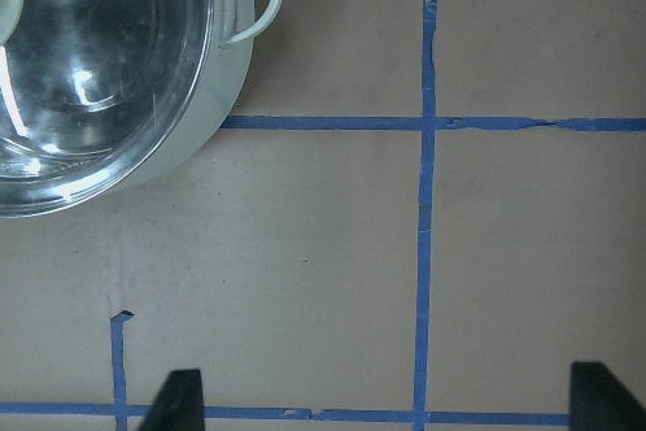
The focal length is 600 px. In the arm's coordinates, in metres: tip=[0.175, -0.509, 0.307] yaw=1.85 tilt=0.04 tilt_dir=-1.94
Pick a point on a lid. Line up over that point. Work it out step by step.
Lid: pixel (36, 121)
Where the gripper would land: (368, 209)
Error right in the picture: about -0.226 m
Error up in the picture: about 0.073 m
Picture right, in the arm's axes = (cos(yaw), sin(yaw)) = (cos(1.85), sin(1.85)) = (-0.276, 0.961)
Picture up, in the arm's axes = (-sin(yaw), cos(yaw)) = (-0.961, -0.276)
Move = error right * picture right + error up * picture up = -0.226 * (-0.276, 0.961) + 0.073 * (-0.961, -0.276) = (-0.008, -0.237) m
New position = tip + move = (0.175, -0.509) + (-0.008, -0.237) = (0.167, -0.746) m
Distance to move = sqrt((-0.008)^2 + (-0.237)^2) = 0.237 m
Lined up before the move (within 0.02 m)? 0.237 >= 0.02, so no
